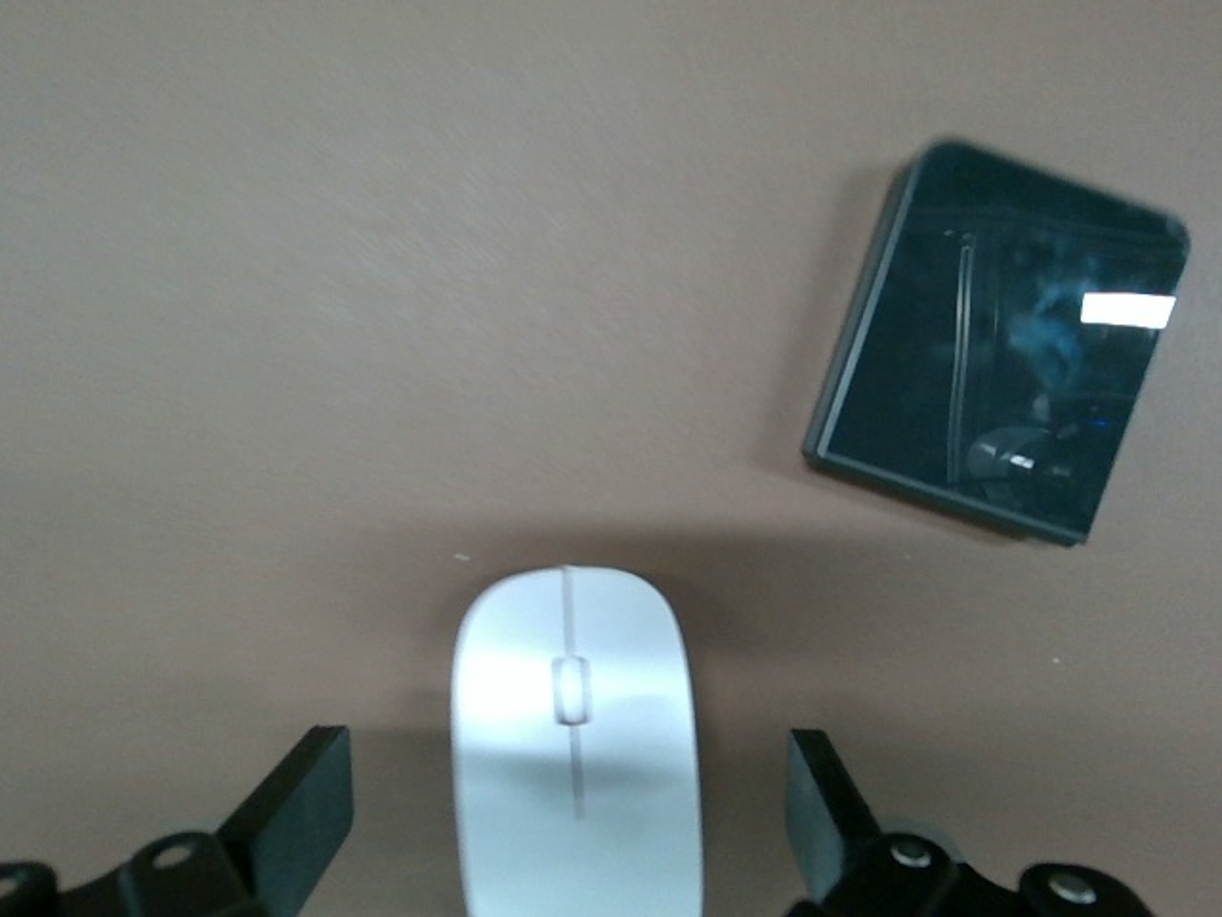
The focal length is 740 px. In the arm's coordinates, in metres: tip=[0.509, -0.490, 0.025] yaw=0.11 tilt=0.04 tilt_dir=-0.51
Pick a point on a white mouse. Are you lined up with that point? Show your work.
White mouse: at (575, 746)
Spot straight below the gripper: (570, 746)
Gap right in the picture ≈ 0.001 m
Gap up in the picture ≈ 0.002 m
Picture right, in the arm's axes = (cos(yaw), sin(yaw)) = (cos(0.11), sin(0.11)) = (0.994, 0.110)
Picture up, in the arm's axes = (-sin(yaw), cos(yaw)) = (-0.110, 0.994)
Move = gap right * picture right + gap up * picture up = 0.001 * (0.994, 0.110) + 0.002 * (-0.110, 0.994) = (0.001, 0.002) m
New position = tip + move = (0.509, -0.490) + (0.001, 0.002) = (0.510, -0.488) m
Length of the move = sqrt(0.001^2 + 0.002^2) = 0.002 m
Lined up (within 0.02 m)? 0.002 < 0.02, so yes
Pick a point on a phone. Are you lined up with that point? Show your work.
Phone: at (999, 367)
Spot straight below the gripper: (570, 746)
Gap right in the picture ≈ 0.102 m
Gap up in the picture ≈ 0.082 m
Picture right, in the arm's axes = (cos(yaw), sin(yaw)) = (cos(0.11), sin(0.11)) = (0.994, 0.110)
Picture up, in the arm's axes = (-sin(yaw), cos(yaw)) = (-0.110, 0.994)
Move = gap right * picture right + gap up * picture up = 0.102 * (0.994, 0.110) + 0.082 * (-0.110, 0.994) = (0.092, 0.093) m
New position = tip + move = (0.509, -0.490) + (0.092, 0.093) = (0.601, -0.397) m
Length of the move = sqrt(0.092^2 + 0.093^2) = 0.131 m
Lined up (within 0.02 m)? 0.131 >= 0.02, so no
